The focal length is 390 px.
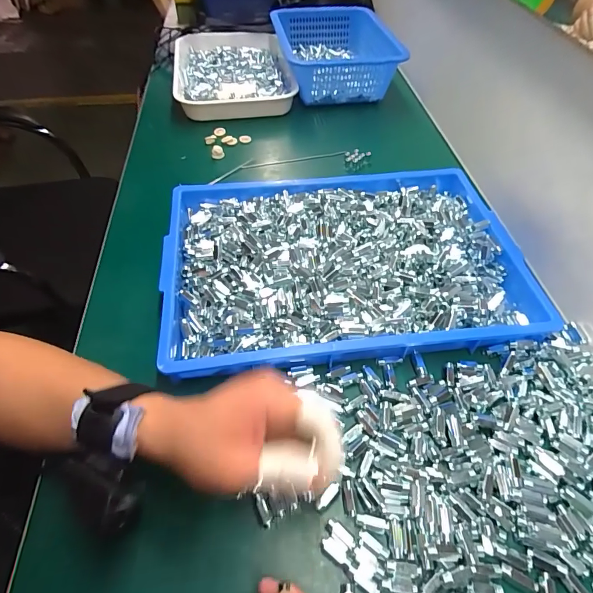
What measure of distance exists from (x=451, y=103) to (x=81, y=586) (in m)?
1.146

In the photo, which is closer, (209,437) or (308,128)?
(209,437)

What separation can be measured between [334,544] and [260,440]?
5.37 inches

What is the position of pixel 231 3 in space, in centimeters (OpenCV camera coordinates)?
(-17.1, -77.4, 102.0)

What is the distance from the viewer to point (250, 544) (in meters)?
0.326

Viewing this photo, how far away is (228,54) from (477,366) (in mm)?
879

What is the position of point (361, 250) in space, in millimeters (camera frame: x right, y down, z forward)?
(80, -57, 475)

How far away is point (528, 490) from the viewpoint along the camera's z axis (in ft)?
1.092

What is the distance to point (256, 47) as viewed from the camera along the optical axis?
93.4 centimetres

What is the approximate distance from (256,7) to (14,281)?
90.1cm

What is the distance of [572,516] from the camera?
33.1cm

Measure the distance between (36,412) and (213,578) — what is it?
19.7 cm

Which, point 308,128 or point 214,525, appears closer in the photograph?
point 214,525

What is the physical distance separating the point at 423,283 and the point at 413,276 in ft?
0.047

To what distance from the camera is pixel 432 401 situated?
0.393 meters

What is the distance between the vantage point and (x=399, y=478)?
1.118 ft

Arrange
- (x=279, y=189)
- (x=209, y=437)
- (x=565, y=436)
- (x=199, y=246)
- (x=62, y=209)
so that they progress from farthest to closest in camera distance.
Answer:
(x=62, y=209) > (x=279, y=189) > (x=199, y=246) > (x=565, y=436) > (x=209, y=437)

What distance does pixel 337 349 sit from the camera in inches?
15.27

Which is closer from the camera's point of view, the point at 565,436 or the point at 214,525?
the point at 214,525

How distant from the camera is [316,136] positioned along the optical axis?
0.795 metres

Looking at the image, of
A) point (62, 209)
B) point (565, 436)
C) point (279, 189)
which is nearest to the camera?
point (565, 436)

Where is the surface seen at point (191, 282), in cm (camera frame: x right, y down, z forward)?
(-12.4, -1.7, 45.5)

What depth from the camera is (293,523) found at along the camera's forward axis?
33.5 cm
